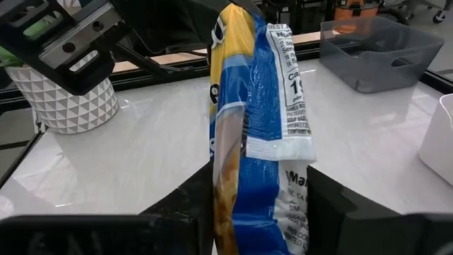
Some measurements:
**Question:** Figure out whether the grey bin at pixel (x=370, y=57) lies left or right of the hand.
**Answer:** Right

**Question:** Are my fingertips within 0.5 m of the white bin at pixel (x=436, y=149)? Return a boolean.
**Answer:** True

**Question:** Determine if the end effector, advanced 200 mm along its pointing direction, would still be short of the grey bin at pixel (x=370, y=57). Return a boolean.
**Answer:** True

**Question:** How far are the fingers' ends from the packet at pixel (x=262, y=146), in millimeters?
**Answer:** 37 mm

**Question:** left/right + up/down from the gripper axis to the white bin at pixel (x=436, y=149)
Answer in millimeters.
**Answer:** 233 mm to the right / 60 mm down

